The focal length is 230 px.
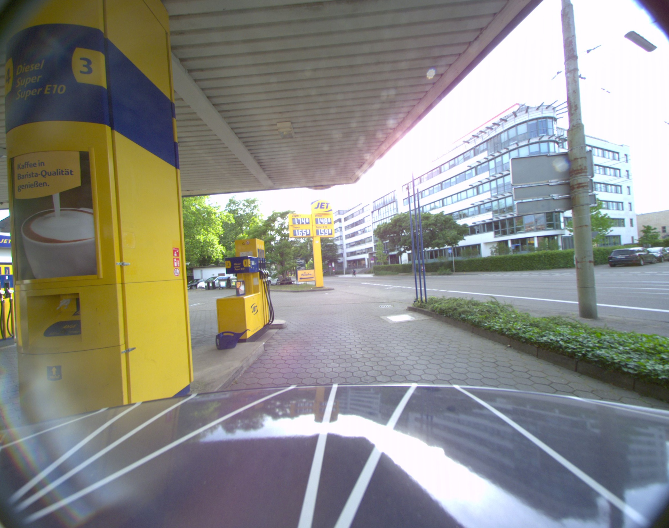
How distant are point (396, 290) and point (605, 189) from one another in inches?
2053

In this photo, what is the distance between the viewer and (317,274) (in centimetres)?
2084

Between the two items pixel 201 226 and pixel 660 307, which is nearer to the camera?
pixel 660 307

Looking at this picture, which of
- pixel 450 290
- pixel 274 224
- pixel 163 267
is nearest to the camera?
pixel 163 267

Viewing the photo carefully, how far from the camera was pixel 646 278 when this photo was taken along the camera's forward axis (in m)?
13.6

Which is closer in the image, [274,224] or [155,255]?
[155,255]

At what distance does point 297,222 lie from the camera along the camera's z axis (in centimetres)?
2031

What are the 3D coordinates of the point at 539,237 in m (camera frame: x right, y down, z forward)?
(27.10, -3.93, 31.31)

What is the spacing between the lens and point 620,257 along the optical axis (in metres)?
21.0

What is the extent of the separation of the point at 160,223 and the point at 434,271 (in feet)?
125

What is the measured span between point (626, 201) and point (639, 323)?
62435 mm

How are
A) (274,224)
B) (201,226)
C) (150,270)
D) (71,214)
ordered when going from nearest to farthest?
(71,214) → (150,270) → (274,224) → (201,226)

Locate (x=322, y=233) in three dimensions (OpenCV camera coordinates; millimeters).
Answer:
(-1214, -2922, 21047)

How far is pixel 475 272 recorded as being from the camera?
29644 millimetres

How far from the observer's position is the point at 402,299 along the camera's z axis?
42.0 ft

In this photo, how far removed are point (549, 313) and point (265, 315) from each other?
8.73 m

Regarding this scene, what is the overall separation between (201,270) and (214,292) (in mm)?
14101

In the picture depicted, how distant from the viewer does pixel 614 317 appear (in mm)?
6764

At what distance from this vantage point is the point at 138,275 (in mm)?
2196

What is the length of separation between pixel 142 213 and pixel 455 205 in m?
46.3

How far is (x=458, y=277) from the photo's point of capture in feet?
80.0

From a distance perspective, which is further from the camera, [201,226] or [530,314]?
[201,226]

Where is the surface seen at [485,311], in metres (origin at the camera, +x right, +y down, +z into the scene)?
(3.62, 1.08, 5.66)
